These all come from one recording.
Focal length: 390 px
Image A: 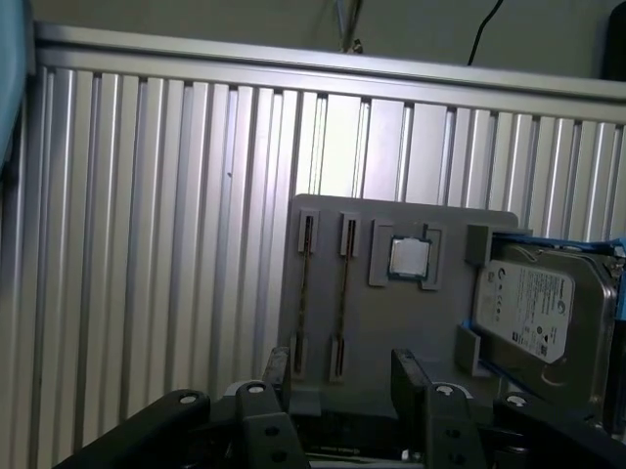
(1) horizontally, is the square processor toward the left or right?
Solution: right
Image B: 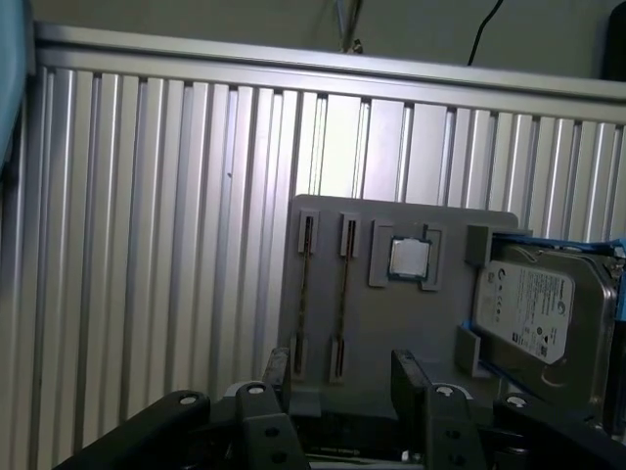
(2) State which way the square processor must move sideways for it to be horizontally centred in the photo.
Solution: left
